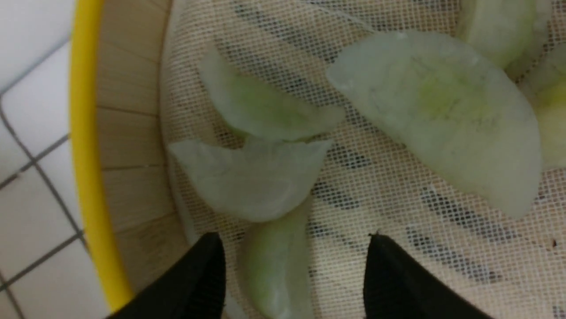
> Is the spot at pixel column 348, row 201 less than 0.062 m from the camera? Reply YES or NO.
NO.
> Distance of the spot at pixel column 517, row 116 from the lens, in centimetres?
Approximately 10.1 cm.
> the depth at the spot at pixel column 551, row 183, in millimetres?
The camera is 117 mm from the spot at pixel column 551, row 183.
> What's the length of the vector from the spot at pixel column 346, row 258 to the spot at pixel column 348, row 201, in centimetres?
Looks like 1.8 cm.
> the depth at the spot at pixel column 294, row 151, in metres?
That's 0.117 m.
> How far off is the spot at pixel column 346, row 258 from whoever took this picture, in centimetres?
Depth: 12.8 cm.
